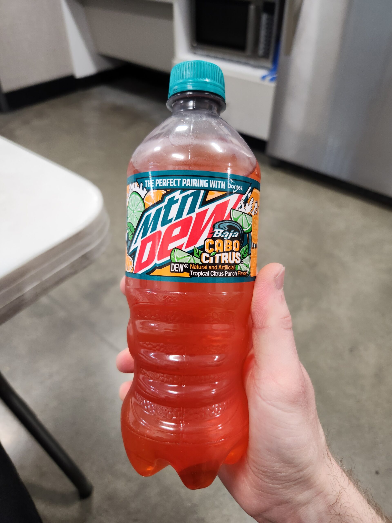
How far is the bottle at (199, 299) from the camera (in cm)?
19.4
